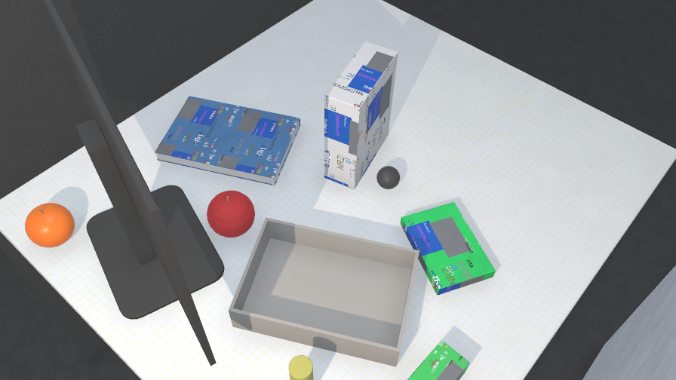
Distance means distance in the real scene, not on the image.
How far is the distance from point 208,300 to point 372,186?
13.78 inches

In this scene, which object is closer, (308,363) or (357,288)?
(308,363)

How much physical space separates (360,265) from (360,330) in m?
0.113

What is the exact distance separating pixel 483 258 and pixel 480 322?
105mm

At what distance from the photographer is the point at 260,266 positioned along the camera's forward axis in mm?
956

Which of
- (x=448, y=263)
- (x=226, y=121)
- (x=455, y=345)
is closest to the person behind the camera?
(x=455, y=345)

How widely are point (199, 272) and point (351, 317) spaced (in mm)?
251

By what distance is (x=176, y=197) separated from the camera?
1.031m

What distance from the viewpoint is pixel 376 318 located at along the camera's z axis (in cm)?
90.3

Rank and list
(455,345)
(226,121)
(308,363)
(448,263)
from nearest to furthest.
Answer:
(308,363)
(455,345)
(448,263)
(226,121)

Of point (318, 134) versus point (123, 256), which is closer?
point (123, 256)

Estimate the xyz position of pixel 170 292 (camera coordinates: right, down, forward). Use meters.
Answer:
(-0.259, 0.160, 0.916)

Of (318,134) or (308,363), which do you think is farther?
(318,134)

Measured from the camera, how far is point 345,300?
0.921m

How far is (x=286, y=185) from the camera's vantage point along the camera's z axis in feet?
3.490

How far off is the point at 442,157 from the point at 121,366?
3.484 feet

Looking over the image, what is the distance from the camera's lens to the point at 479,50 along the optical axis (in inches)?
51.60

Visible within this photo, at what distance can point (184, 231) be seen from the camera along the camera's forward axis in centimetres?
98.7

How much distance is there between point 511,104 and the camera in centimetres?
120.6

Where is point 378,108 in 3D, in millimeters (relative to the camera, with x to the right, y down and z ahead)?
(69, -138, 1005)

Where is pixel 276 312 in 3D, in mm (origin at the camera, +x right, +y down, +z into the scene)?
(-94, 188, 906)

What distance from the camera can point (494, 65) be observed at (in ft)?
4.204

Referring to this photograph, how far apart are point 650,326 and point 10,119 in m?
1.190
